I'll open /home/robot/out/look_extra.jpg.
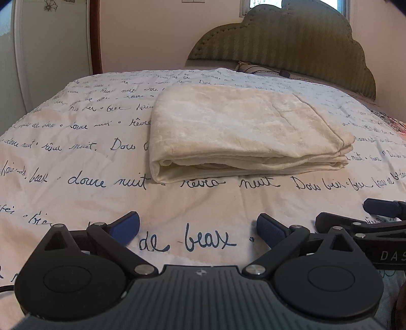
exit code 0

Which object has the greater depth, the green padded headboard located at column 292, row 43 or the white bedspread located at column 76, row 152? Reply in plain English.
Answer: The green padded headboard lies farther out.
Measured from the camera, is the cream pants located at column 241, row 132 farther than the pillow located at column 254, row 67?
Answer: no
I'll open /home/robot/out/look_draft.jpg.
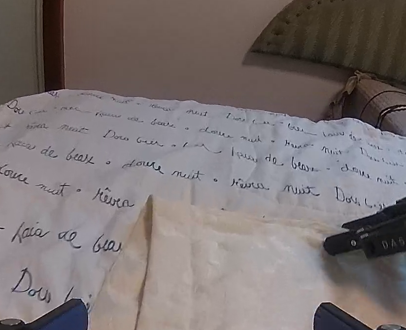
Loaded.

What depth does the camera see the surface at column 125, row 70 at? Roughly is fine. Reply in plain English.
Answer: Roughly 1382 mm.
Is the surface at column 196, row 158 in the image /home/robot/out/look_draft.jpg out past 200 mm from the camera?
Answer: yes
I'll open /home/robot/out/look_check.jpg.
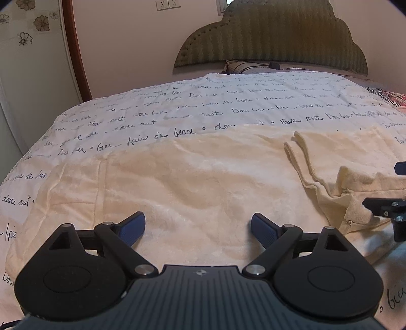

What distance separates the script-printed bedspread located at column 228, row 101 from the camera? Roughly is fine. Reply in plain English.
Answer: Depth: 417 mm.
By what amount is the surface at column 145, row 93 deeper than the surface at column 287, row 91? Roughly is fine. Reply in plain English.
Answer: It's 115 mm deeper.
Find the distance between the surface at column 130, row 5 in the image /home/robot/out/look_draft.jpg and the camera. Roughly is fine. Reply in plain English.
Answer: Depth: 1258 mm.
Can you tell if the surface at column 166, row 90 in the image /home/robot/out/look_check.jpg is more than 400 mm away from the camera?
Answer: yes
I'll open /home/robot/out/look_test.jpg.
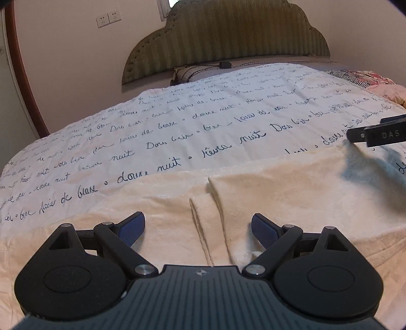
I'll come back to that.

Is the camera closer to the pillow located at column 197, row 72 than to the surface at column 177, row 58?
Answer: yes
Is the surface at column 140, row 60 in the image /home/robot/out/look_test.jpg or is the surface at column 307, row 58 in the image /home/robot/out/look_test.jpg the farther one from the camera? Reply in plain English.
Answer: I'd go with the surface at column 307, row 58 in the image /home/robot/out/look_test.jpg.
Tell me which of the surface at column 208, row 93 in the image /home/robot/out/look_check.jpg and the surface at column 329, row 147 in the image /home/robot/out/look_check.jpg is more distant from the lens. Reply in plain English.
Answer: The surface at column 208, row 93 in the image /home/robot/out/look_check.jpg is deeper.
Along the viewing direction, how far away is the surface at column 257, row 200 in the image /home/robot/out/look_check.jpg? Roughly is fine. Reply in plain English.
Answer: Roughly 177 mm from the viewpoint.
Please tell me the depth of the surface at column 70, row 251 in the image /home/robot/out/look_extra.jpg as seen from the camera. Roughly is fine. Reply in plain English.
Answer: The camera is 61 mm from the surface at column 70, row 251 in the image /home/robot/out/look_extra.jpg.
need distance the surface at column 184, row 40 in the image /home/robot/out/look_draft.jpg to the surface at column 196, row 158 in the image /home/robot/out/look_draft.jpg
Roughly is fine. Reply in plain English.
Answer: Best guess: 978 mm.
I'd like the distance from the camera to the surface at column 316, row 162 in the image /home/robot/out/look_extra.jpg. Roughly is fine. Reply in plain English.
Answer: I'd estimate 209 mm.
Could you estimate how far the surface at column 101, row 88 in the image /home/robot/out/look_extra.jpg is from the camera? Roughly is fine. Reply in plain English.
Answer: 432 mm from the camera.
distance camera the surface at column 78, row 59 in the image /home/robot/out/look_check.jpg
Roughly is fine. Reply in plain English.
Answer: 1044 mm, roughly.
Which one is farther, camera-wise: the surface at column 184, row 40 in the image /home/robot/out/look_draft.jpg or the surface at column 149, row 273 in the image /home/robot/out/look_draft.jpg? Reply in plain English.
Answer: The surface at column 184, row 40 in the image /home/robot/out/look_draft.jpg, it's more distant.
